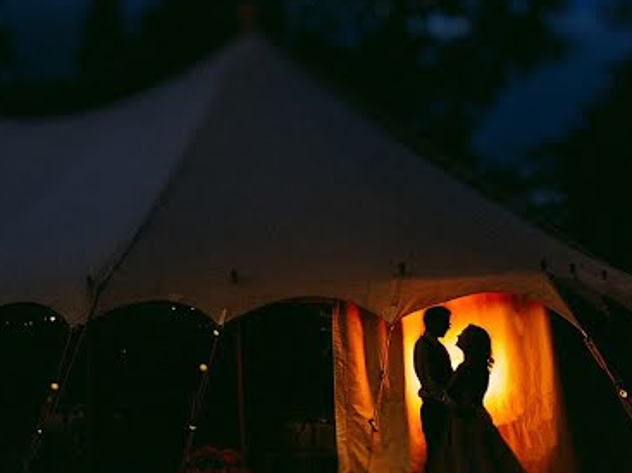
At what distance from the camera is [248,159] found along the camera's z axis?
406 inches

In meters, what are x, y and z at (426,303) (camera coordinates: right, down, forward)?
(0.68, 0.42, 8.66)

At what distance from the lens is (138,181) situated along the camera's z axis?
10.1 meters

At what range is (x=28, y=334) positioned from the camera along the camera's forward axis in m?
12.5

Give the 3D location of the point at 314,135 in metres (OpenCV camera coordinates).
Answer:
(-0.02, -0.80, 10.74)

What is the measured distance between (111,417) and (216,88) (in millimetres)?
2917

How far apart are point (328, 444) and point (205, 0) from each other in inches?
786

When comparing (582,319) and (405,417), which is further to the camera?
(582,319)

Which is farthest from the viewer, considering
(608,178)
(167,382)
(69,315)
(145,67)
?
(145,67)

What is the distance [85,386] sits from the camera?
11.7 m

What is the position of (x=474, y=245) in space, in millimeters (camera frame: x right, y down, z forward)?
(1035, 53, 9117)

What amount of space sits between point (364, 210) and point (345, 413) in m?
1.52

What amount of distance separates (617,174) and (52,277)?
36.4 ft

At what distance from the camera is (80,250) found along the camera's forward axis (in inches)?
364

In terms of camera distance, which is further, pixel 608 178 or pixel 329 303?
pixel 608 178

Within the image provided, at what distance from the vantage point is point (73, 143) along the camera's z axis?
12131mm

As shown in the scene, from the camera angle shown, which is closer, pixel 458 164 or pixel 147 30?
pixel 458 164

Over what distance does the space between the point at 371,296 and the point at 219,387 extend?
11.6 feet

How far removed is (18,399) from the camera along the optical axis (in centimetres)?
1220

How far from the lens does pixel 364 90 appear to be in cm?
2791

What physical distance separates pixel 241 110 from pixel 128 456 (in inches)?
119

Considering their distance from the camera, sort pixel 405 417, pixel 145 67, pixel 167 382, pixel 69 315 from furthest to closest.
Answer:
pixel 145 67 → pixel 167 382 → pixel 405 417 → pixel 69 315

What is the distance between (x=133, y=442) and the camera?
1134cm
